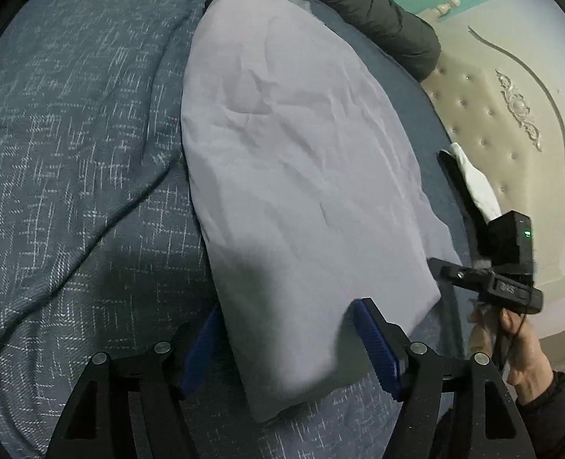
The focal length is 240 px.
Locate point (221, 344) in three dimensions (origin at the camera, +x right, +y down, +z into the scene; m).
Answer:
(-0.032, 0.059, 0.109)

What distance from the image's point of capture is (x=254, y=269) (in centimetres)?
11.0

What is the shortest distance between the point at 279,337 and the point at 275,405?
0.037 metres

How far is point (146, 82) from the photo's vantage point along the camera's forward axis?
117 mm

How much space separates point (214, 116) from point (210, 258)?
0.292 ft

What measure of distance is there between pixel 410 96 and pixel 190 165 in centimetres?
83.6

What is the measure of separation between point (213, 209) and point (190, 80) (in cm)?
10.2

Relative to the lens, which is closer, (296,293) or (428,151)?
(296,293)

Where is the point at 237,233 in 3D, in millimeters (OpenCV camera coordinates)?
(-22, 2, 115)

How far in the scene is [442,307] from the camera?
0.905 feet

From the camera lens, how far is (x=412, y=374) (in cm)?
6.1

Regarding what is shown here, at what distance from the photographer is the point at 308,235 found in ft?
0.424

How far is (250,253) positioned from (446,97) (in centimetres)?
111.7

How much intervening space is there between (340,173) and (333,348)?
0.115 meters

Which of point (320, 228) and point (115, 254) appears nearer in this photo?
point (115, 254)

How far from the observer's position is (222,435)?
0.087 m

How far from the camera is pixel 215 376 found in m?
0.101

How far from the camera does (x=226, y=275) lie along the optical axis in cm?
11.0

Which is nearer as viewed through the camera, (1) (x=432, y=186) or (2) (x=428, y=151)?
(1) (x=432, y=186)

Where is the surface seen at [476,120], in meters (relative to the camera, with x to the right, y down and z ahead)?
(0.771, -0.448, 0.635)

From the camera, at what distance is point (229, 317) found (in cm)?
10.6

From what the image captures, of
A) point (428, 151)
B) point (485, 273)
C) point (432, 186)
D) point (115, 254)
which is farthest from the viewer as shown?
point (428, 151)

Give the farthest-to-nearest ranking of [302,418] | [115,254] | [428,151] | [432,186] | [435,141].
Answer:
[435,141], [428,151], [432,186], [302,418], [115,254]
